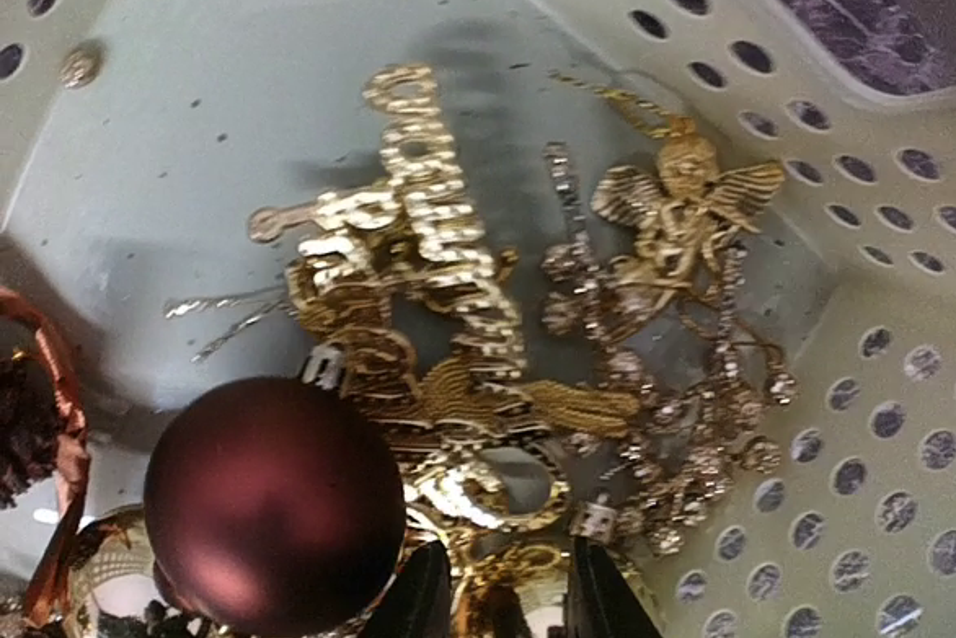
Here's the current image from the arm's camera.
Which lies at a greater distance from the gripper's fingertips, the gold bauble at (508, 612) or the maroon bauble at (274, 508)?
maroon bauble
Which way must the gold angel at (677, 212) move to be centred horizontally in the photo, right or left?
left
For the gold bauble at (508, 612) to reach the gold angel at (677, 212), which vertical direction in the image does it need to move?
up
